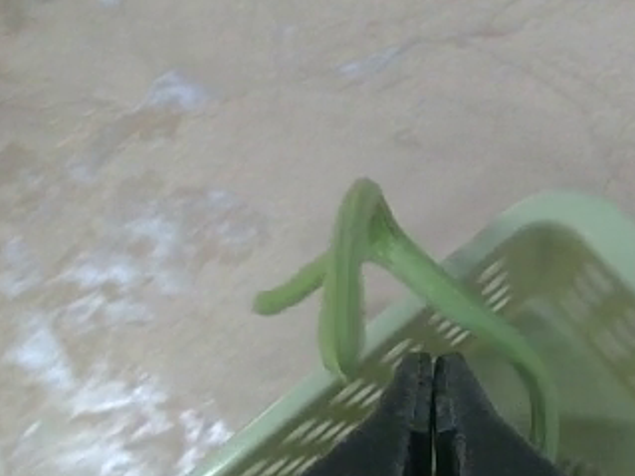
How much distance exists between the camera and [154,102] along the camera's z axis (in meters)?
0.292

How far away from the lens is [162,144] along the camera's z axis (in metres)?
0.288

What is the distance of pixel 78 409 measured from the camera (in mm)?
274

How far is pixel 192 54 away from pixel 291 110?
4.3cm

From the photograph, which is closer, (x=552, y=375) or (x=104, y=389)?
(x=552, y=375)

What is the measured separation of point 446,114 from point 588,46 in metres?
0.054

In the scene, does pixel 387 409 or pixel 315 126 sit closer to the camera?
pixel 387 409

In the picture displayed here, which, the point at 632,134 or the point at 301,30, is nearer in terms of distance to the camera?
the point at 632,134

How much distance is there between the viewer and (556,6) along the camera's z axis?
26.5 centimetres

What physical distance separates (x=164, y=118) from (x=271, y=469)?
151 mm

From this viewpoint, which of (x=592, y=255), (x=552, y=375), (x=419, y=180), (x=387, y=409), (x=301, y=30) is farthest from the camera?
(x=301, y=30)

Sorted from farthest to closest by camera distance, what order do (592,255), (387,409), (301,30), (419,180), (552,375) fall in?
1. (301,30)
2. (419,180)
3. (552,375)
4. (592,255)
5. (387,409)

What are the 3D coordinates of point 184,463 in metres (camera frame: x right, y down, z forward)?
(-0.043, 0.074, 0.261)

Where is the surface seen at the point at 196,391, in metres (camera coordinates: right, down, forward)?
(-0.039, 0.051, 0.265)

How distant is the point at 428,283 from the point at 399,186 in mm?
100

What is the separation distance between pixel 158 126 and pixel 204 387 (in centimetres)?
9.4

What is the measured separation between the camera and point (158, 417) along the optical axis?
0.874 feet

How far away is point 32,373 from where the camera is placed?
0.920ft

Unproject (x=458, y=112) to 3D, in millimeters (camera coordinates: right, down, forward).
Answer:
(48, -43, 265)

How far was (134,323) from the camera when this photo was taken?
0.905ft

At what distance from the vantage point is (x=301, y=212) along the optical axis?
0.888ft

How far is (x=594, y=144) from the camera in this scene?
0.827 ft

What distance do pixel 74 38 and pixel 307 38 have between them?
87mm
